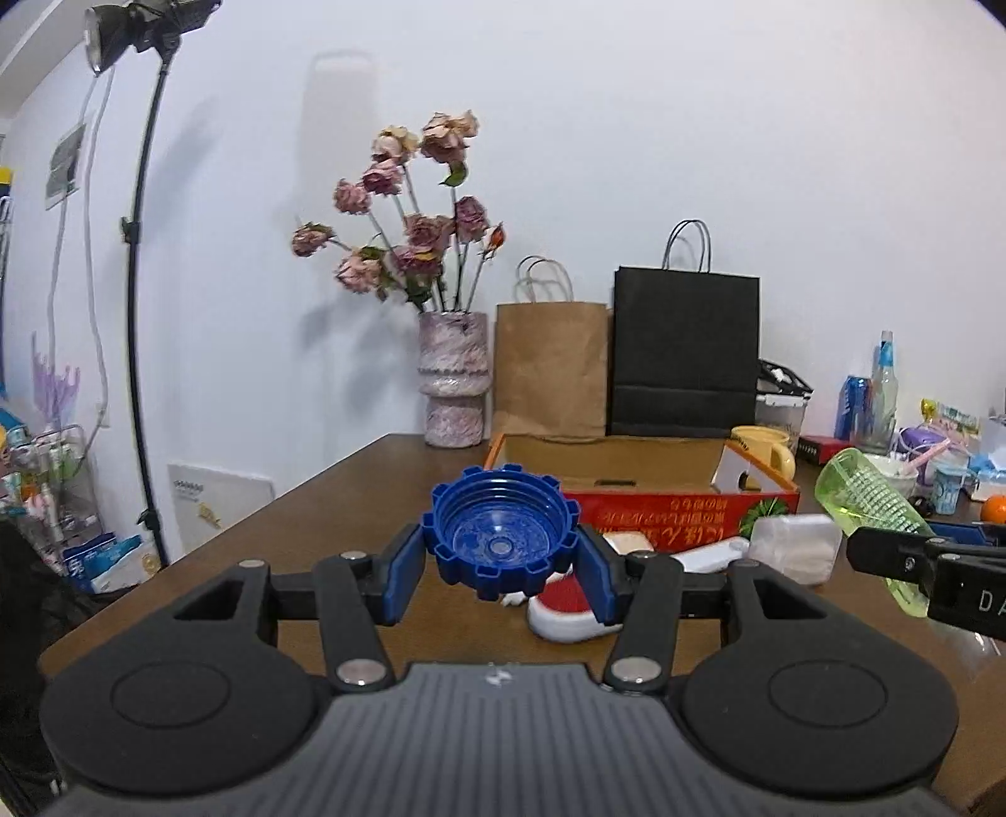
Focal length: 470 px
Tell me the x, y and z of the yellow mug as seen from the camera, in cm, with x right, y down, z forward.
(38.2, 3.5, 60.0)
